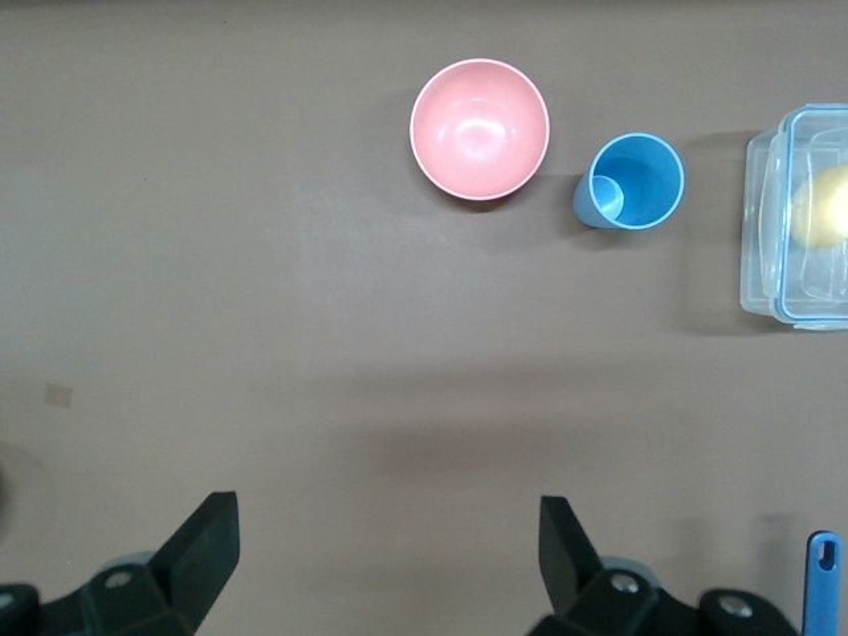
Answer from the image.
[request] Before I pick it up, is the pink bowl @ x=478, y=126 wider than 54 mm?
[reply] Yes
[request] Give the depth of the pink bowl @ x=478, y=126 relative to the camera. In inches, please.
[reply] About 21.0 in
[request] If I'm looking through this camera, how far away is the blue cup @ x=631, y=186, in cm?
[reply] About 52.3 cm
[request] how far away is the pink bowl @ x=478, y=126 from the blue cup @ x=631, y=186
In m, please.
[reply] About 0.169 m
